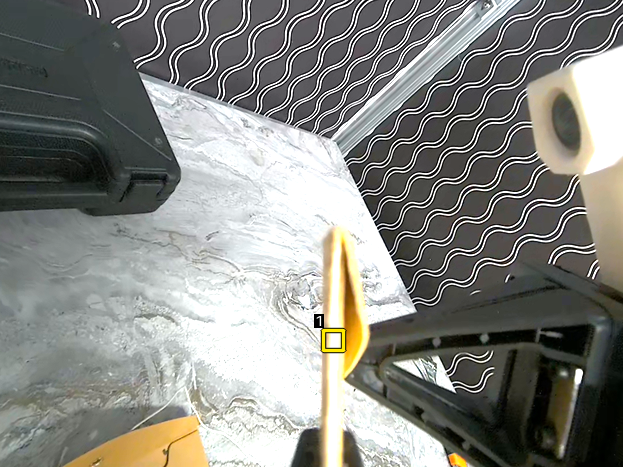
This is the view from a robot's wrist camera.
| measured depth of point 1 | 82 millimetres. |
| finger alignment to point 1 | Right: 0 millimetres, then up: 32 millimetres. |
